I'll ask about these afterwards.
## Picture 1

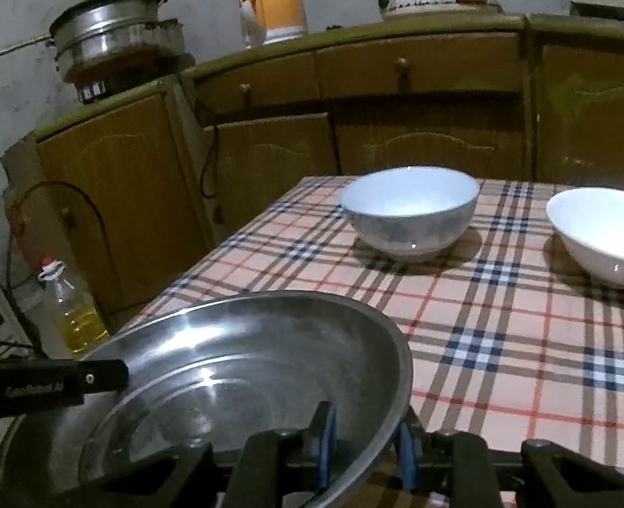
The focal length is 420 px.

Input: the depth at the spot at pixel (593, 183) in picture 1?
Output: 580 millimeters
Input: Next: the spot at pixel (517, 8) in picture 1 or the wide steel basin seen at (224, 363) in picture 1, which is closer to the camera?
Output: The wide steel basin seen at (224, 363) in picture 1
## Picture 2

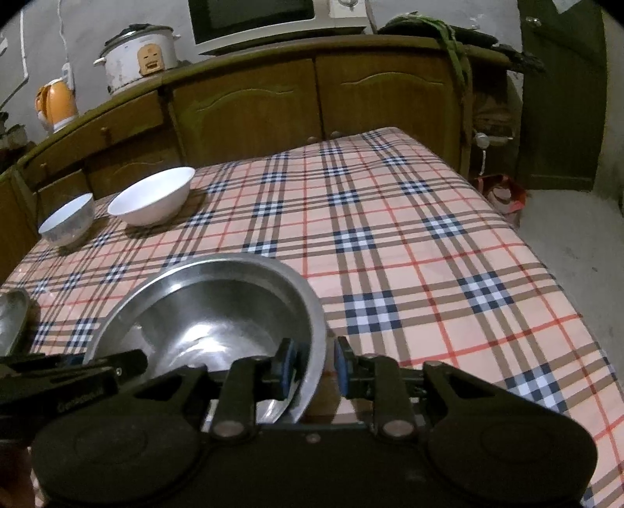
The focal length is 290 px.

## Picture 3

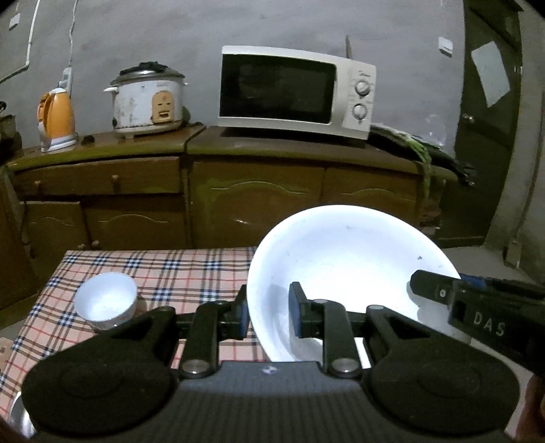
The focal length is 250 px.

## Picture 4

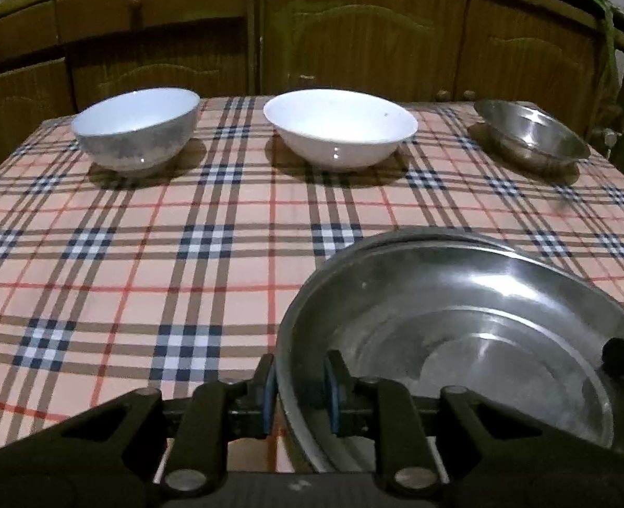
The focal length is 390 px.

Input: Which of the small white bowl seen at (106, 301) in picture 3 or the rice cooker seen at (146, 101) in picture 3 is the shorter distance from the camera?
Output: The small white bowl
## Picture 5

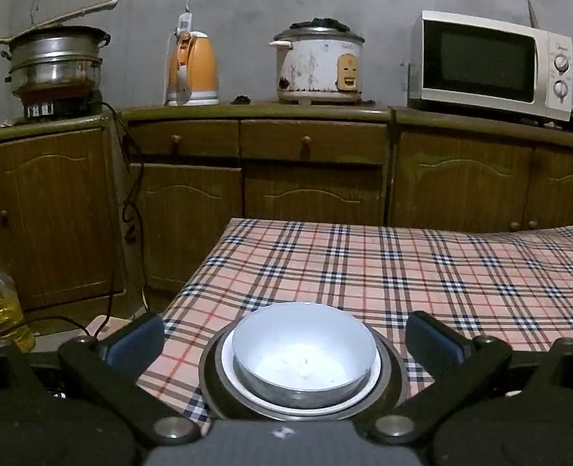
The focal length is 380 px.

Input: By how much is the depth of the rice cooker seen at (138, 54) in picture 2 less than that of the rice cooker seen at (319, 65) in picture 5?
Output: 391 millimeters
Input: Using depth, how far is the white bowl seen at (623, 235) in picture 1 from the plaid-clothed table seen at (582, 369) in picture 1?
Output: 182 millimeters
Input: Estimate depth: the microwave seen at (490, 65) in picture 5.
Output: 826 millimeters
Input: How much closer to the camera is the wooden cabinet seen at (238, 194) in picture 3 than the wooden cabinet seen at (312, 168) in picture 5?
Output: 253 millimeters
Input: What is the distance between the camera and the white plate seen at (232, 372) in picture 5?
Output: 322 millimeters
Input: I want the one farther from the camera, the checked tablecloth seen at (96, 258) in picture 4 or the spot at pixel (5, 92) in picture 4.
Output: The spot at pixel (5, 92) in picture 4
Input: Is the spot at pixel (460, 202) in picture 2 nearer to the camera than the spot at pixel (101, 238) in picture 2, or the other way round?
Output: The spot at pixel (460, 202) in picture 2
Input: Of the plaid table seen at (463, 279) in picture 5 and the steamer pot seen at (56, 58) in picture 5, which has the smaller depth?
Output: The plaid table
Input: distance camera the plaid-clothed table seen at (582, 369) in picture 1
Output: 230 millimeters
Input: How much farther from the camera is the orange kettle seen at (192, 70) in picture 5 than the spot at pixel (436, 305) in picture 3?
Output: 870 millimeters
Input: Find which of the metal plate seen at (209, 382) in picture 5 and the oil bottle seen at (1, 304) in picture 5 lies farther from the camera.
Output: The oil bottle
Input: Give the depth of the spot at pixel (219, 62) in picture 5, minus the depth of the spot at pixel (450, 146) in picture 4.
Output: 928 millimeters
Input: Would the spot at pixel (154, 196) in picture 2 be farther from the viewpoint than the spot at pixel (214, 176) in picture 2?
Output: Nope
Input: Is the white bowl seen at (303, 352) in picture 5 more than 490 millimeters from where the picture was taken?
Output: Nope
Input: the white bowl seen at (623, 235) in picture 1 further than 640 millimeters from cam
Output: Nope
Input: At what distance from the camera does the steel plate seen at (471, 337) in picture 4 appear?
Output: 210 millimeters
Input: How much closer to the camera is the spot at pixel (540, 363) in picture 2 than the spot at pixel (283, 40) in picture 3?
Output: 734 millimeters
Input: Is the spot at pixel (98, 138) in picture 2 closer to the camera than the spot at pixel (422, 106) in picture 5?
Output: Yep
